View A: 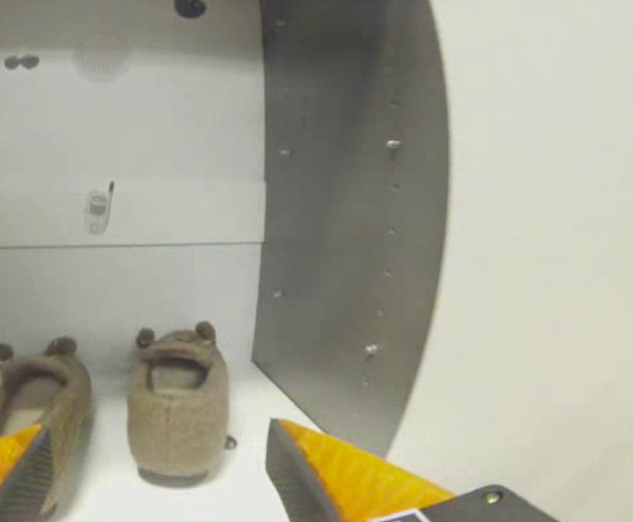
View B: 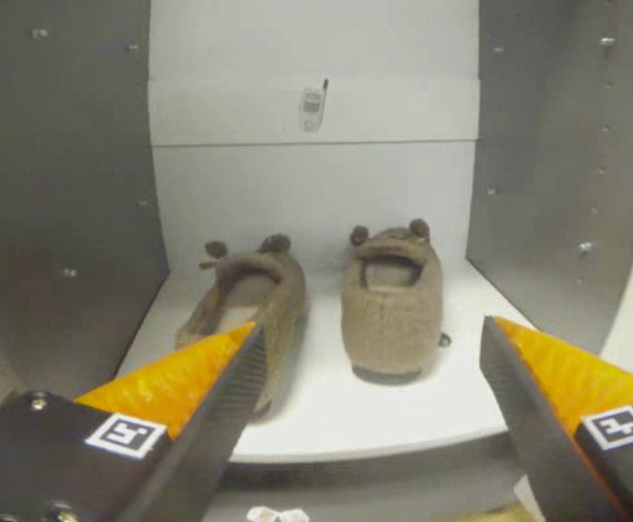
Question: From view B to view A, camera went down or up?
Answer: Up.

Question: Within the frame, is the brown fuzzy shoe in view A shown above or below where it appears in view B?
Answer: Below.

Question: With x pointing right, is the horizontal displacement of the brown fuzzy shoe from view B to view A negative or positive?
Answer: Negative.

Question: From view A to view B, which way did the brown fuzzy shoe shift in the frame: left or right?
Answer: Right.

